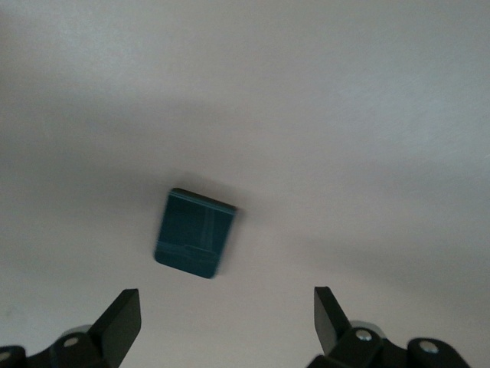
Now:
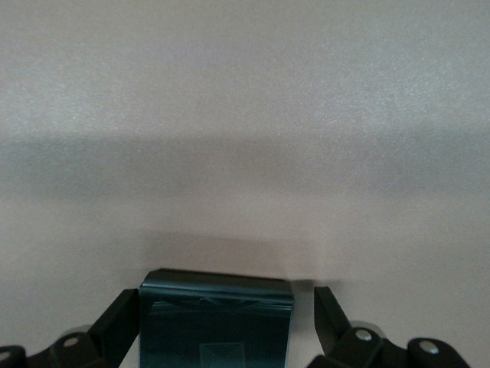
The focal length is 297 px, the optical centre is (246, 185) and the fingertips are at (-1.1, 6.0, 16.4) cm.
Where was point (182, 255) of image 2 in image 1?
[191, 184]
